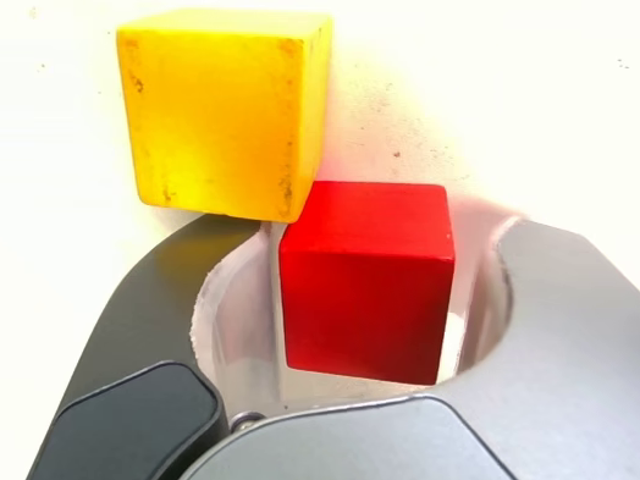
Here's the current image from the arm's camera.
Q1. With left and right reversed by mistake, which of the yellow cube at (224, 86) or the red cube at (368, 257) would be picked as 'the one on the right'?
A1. The yellow cube

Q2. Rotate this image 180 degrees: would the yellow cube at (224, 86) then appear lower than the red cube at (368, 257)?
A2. Yes

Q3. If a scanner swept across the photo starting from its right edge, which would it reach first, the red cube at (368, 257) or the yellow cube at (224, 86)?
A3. The red cube

